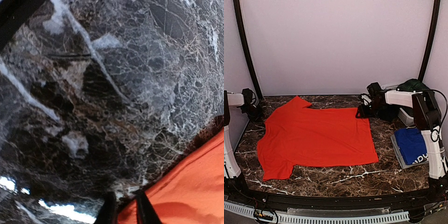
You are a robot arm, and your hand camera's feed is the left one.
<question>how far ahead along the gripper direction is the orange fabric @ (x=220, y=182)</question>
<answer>~35 millimeters</answer>
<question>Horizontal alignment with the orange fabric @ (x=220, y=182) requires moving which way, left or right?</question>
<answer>right</answer>
